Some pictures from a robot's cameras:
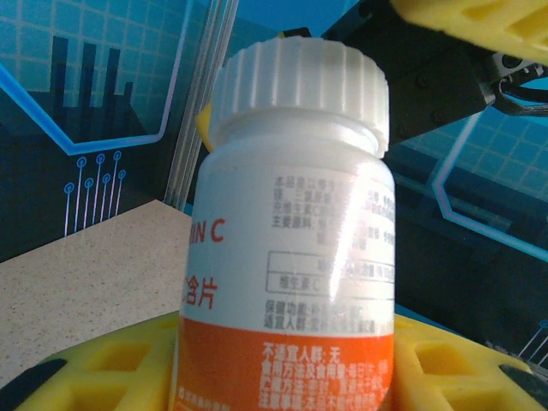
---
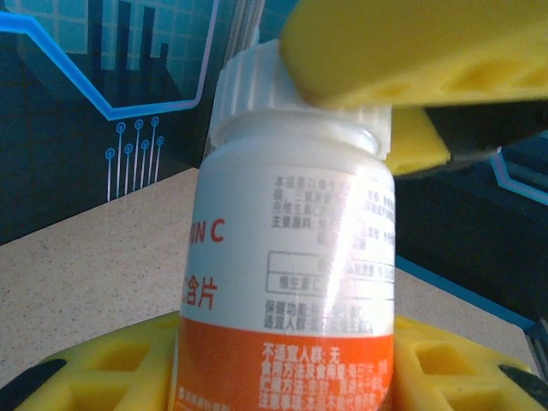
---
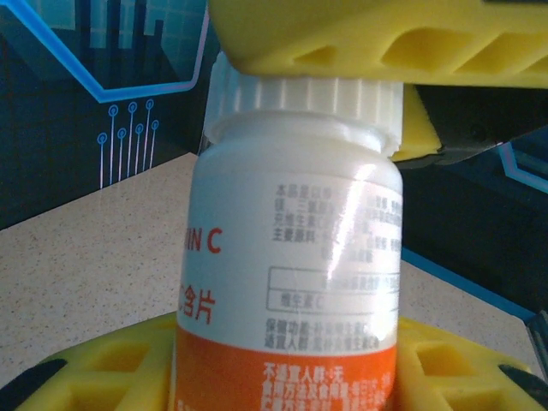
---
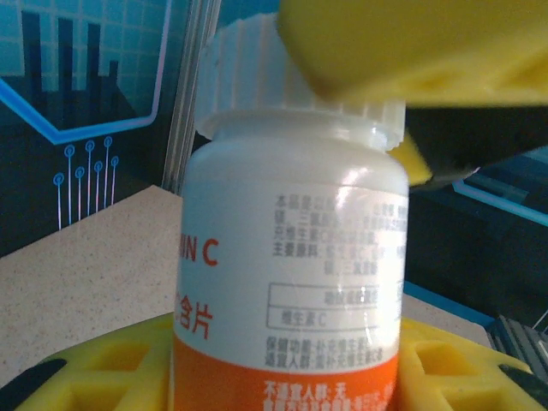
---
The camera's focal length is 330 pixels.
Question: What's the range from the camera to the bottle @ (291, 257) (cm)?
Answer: Roughly 5.1 cm

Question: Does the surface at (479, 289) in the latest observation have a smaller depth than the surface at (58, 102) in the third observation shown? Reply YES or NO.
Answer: NO

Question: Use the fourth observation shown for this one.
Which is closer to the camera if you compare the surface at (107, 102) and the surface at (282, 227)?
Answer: The surface at (282, 227)

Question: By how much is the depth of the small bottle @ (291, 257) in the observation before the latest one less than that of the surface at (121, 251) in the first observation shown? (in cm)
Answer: 49.2 cm

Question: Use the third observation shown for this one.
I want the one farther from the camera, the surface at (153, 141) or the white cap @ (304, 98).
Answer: The surface at (153, 141)

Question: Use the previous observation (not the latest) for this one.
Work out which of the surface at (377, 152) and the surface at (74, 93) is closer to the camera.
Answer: The surface at (377, 152)

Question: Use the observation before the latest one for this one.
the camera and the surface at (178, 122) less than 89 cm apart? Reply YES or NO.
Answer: YES

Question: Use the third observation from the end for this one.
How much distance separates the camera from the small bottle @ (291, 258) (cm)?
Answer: Roughly 5.3 cm

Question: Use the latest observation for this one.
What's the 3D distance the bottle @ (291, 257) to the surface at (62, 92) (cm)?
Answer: Roughly 48.7 cm

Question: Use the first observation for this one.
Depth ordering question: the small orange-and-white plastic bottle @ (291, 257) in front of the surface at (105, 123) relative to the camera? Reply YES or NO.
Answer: YES

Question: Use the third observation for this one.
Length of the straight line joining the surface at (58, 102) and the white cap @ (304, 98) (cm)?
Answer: Roughly 44.0 cm

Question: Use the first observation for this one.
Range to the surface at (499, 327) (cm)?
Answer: Roughly 63.9 cm

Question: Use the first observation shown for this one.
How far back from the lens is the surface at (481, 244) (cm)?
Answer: Roughly 61.2 cm

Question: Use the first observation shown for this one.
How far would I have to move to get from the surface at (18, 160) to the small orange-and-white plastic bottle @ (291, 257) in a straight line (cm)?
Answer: Roughly 48.2 cm

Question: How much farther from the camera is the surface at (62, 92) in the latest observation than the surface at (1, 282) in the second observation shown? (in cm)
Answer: 5.8 cm

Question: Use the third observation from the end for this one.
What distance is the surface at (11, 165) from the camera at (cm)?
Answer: Roughly 37.9 cm

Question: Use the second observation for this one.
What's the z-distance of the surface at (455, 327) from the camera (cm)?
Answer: Roughly 52.2 cm

